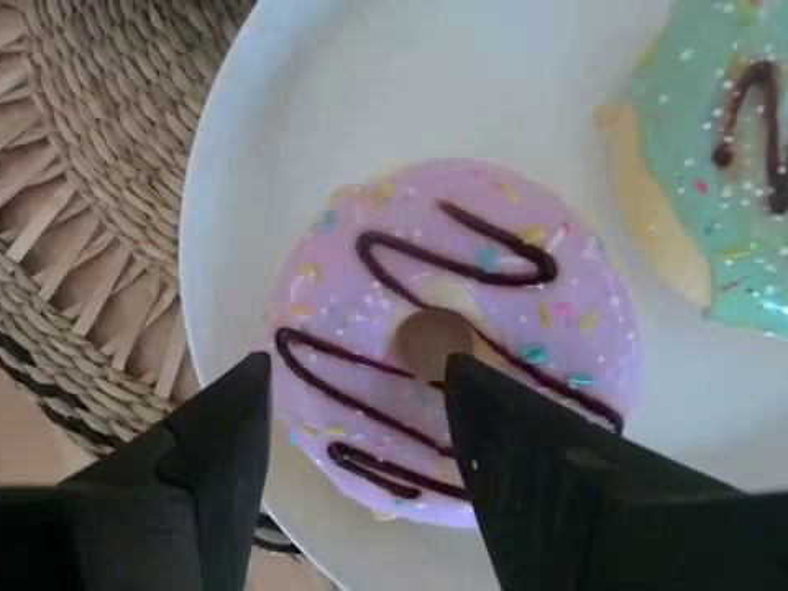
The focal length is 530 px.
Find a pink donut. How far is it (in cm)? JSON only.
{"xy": [457, 329], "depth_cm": 11.3}
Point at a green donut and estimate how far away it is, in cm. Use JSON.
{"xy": [752, 156], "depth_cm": 9.3}
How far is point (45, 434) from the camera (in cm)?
18.4
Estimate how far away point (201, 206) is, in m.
0.133
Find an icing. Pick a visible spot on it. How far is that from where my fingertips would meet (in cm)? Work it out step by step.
Where the fingertips would meet: pixel (367, 383), depth ~ 10.9 cm
Icing: pixel (348, 370), depth ~ 11.7 cm
Forward = object depth - fingertip depth = 11.7 - 10.9 = 0.8 cm
Right of the fingertips ~ -0.3 cm
Down from the fingertips ~ -0.2 cm
Straight-line distance = sqrt(forward**2 + right**2 + down**2) = sqrt(0.8**2 + (-0.3)**2 + (-0.2)**2) = 0.9 cm
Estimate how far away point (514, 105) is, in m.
0.132
